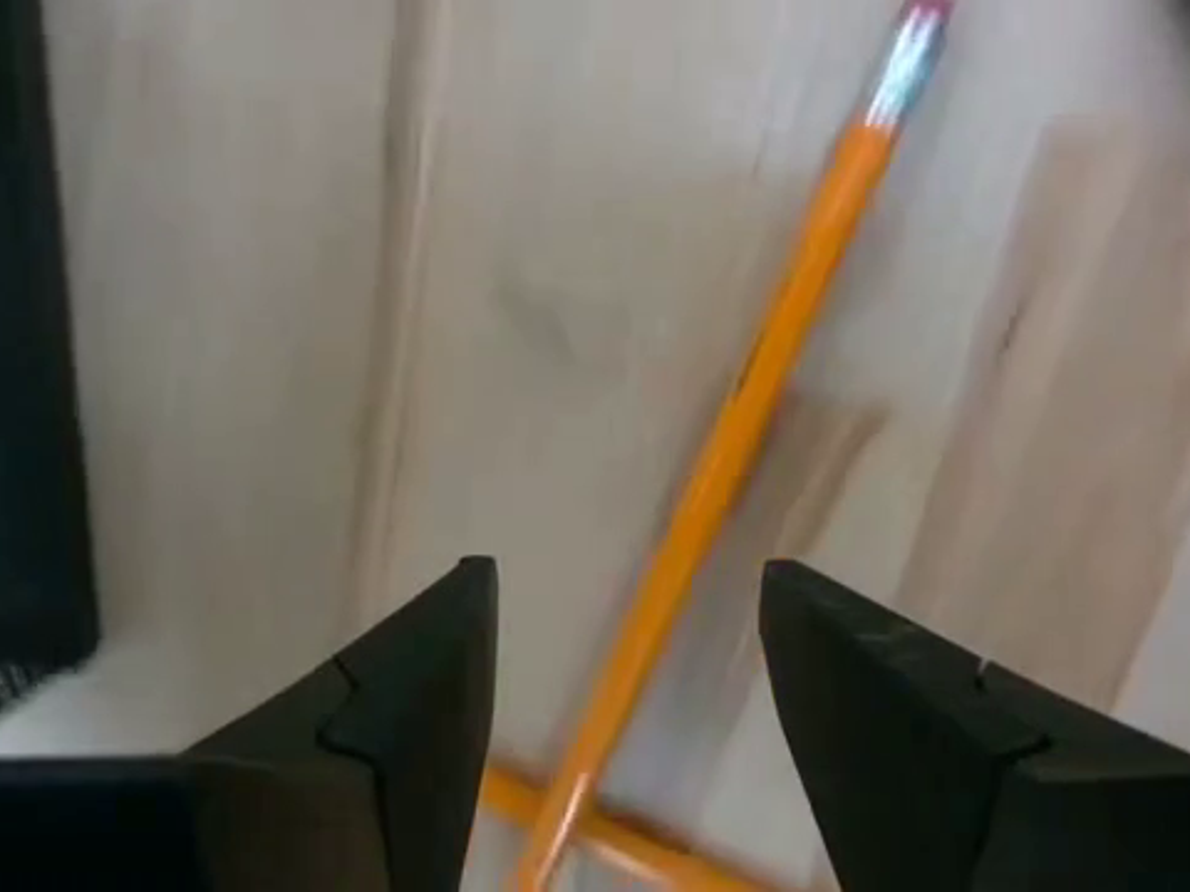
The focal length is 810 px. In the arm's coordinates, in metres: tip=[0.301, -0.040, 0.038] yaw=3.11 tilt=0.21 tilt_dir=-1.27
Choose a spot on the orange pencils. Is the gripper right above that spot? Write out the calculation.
Orange pencils: at (754, 424)
Going straight down, the gripper lands at: (630, 525)
Gap right in the picture ≈ 0.020 m
Gap up in the picture ≈ 0.020 m
Picture right, in the arm's axes = (cos(yaw), sin(yaw)) = (cos(3.11), sin(3.11)) = (-1.000, 0.032)
Picture up, in the arm's axes = (-sin(yaw), cos(yaw)) = (-0.032, -1.000)
Move = gap right * picture right + gap up * picture up = 0.020 * (-1.000, 0.032) + 0.020 * (-0.032, -1.000) = (-0.021, -0.019) m
Goal = tip + move = (0.301, -0.040) + (-0.021, -0.019) = (0.280, -0.059) m
Length of the move = sqrt((-0.021)^2 + (-0.019)^2) = 0.028 m
Lined up (within 0.02 m)? 0.028 >= 0.02, so no
